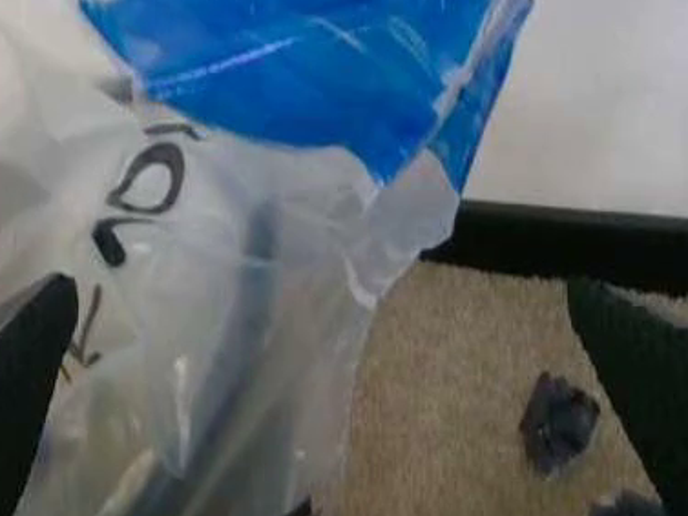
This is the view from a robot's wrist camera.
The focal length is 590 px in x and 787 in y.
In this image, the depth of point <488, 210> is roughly 0.498 m.
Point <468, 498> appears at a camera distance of 0.406 m.
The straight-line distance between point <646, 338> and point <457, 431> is 0.345 m.
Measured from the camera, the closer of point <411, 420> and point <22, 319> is point <22, 319>.
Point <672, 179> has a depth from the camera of 0.429 m.
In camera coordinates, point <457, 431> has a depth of 0.439 m.
